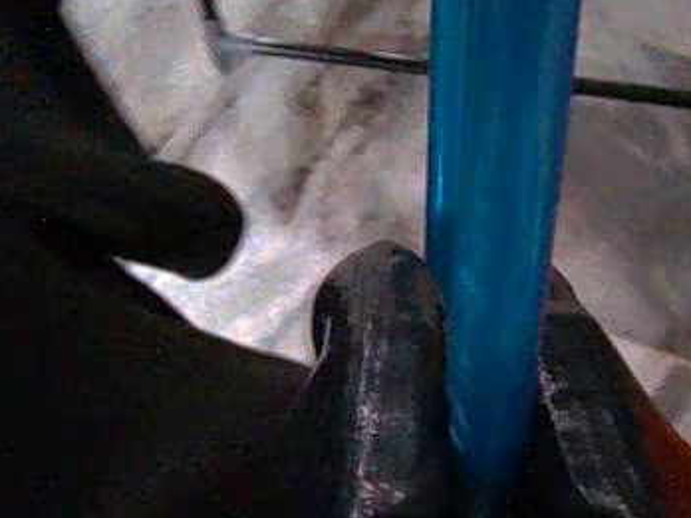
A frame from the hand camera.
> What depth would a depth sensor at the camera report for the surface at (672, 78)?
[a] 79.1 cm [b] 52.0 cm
[a]
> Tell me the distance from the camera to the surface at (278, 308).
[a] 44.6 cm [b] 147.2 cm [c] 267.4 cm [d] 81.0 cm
[d]
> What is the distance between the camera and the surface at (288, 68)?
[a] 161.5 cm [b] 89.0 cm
[b]
